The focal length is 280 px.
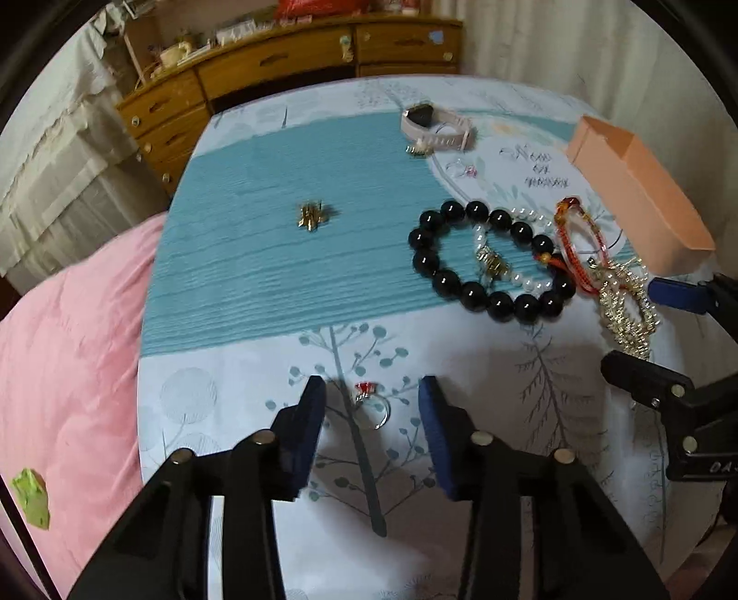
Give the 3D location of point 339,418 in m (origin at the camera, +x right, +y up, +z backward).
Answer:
(-0.013, -0.049, -0.126)

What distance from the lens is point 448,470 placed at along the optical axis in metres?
0.067

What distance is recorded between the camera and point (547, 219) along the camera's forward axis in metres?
0.170

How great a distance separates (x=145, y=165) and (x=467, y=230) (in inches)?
48.59

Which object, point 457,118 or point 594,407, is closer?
point 594,407

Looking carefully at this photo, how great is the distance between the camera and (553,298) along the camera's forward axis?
0.126 metres

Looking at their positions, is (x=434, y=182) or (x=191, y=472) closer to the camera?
(x=191, y=472)

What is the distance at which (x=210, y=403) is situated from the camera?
0.131 meters

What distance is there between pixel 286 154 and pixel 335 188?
0.247 feet

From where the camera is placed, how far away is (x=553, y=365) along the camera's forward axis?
127 millimetres

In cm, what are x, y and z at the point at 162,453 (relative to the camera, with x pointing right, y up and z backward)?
(-12.0, -8.2, -11.8)

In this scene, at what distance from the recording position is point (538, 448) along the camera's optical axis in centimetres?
11.0

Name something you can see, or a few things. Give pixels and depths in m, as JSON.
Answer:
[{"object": "tree-print tablecloth", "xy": [229, 379], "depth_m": 0.136}]

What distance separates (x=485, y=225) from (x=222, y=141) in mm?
291

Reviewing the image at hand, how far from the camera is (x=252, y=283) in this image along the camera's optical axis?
0.528ft

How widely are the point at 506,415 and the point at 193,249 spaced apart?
8.91 inches

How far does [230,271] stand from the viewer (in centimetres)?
16.6

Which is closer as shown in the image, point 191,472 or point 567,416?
point 191,472
